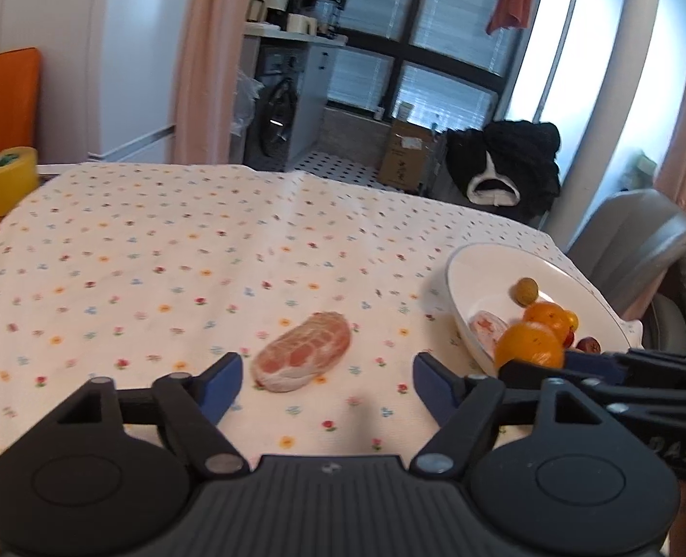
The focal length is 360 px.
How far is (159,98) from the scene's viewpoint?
0.824 m

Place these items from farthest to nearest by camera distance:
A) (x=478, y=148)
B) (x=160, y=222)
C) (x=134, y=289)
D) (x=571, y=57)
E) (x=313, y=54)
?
(x=313, y=54) > (x=571, y=57) > (x=478, y=148) > (x=160, y=222) > (x=134, y=289)

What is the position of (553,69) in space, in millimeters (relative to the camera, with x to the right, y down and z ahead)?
(1109, -1078, 1400)

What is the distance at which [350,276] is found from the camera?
11.48 inches

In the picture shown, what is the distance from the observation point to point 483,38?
2028 millimetres

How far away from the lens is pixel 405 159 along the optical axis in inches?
91.21

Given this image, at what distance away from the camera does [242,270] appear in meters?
0.256

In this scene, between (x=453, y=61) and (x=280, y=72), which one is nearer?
(x=280, y=72)

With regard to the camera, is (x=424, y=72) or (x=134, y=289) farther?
(x=424, y=72)

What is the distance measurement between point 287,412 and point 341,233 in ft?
0.639

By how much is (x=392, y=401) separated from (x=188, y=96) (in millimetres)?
1059

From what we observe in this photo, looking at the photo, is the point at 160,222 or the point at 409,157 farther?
the point at 409,157

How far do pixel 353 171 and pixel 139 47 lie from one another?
1.940 metres

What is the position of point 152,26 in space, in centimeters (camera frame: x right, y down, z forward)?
(-47.5, -63.8, 64.4)

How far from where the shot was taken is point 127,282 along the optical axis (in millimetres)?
226

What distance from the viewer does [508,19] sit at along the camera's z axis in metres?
1.432

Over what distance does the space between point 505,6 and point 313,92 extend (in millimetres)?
1341

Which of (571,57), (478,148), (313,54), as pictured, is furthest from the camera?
(313,54)

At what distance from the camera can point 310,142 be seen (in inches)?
97.66

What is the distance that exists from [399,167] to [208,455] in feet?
8.095

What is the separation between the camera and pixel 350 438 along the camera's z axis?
0.599 ft

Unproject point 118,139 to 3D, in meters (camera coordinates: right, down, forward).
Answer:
(-0.561, -0.350, 0.723)

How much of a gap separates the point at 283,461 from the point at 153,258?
24.4 centimetres
